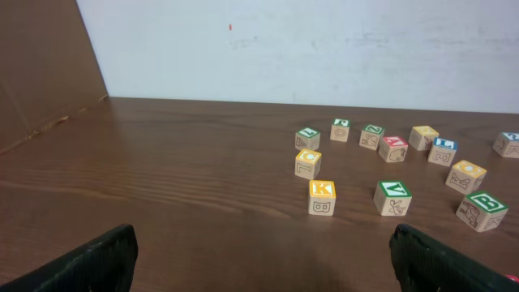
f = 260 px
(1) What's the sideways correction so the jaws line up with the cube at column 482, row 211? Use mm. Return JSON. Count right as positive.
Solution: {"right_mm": 240}
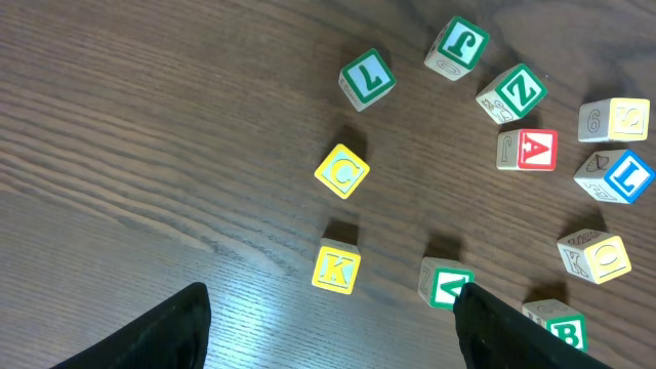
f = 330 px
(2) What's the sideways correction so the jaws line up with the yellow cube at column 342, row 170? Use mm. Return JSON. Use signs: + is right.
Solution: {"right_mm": 9}
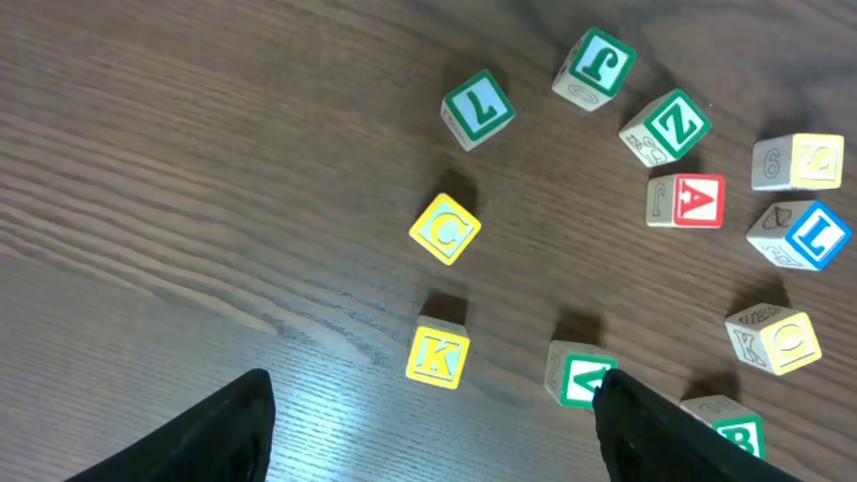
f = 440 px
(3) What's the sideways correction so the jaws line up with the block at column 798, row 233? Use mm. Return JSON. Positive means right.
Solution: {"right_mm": 211}
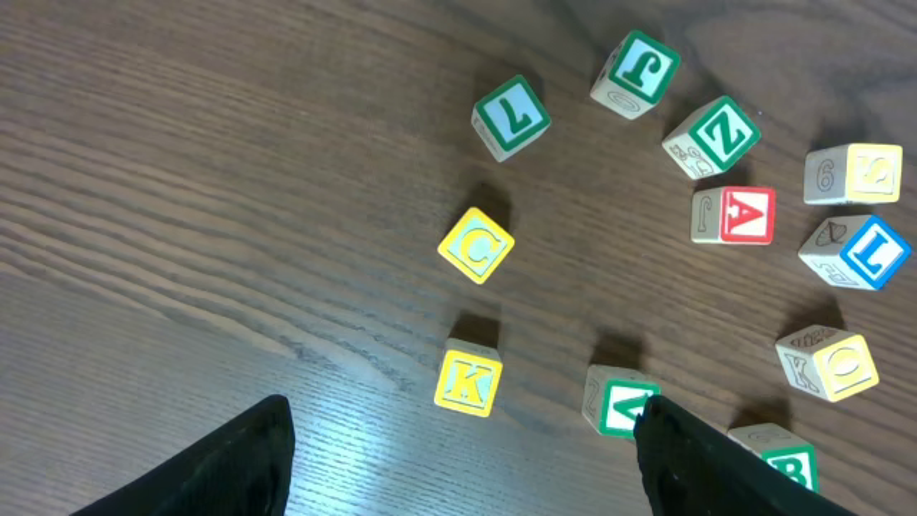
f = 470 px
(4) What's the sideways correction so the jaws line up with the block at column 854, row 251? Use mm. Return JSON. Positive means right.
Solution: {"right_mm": 211}
